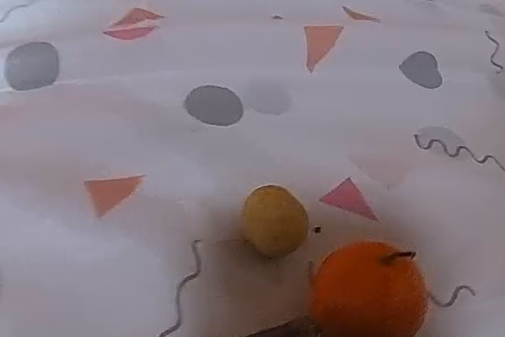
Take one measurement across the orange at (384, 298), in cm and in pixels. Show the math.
Actual span ≈ 3.8 cm
Edge pixels: (310, 298), (427, 298)
Apparent span = 427 - 310 = 117 px
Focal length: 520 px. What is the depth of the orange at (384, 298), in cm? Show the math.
Distance = focal length * actual span / apparent span = 520 * 3.8 / 117 = 16.9 cm
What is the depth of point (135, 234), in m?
0.192
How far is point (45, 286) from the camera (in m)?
0.170
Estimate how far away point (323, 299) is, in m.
0.164
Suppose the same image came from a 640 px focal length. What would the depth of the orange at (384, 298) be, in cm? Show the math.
Distance = focal length * actual span / apparent span = 640 * 3.8 / 117 = 20.8 cm
